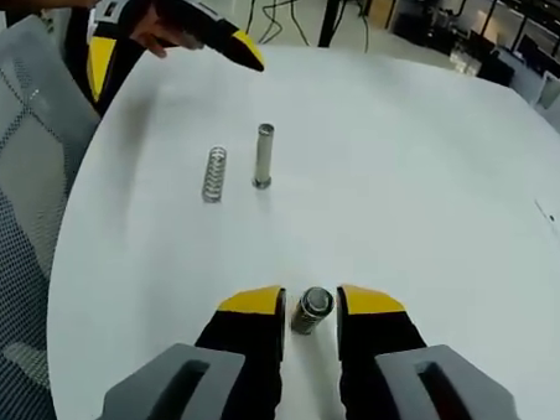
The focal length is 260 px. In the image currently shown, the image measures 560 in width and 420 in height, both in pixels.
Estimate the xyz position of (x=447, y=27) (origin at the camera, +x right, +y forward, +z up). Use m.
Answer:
(3.208, 3.348, 3.408)

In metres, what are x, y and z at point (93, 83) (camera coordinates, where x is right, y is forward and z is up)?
(-0.122, 0.121, 0.074)

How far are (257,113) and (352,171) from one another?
131 millimetres

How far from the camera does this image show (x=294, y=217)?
0.207m

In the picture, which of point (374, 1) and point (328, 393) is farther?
point (374, 1)

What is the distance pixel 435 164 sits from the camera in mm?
271

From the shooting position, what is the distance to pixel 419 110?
35.0 cm

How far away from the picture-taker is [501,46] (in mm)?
2612

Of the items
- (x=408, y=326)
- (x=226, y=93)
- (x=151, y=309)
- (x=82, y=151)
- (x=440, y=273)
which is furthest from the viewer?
(x=226, y=93)

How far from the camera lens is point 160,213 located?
7.68 inches

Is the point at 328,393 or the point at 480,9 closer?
the point at 328,393

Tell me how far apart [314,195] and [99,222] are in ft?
0.610

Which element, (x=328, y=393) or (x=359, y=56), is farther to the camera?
(x=359, y=56)

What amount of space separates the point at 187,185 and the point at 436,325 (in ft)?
0.749

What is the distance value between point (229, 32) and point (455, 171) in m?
0.292

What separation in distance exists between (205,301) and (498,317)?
9.30 inches

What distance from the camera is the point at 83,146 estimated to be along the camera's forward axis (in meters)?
0.238

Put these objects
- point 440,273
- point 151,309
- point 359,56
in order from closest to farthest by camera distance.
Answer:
point 151,309, point 440,273, point 359,56

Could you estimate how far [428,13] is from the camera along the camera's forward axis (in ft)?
10.814

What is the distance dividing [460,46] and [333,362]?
571.0 centimetres

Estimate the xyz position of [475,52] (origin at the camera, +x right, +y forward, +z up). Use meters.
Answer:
(3.577, 3.160, 2.779)

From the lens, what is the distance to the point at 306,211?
8.33 inches

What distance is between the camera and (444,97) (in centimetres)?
40.7
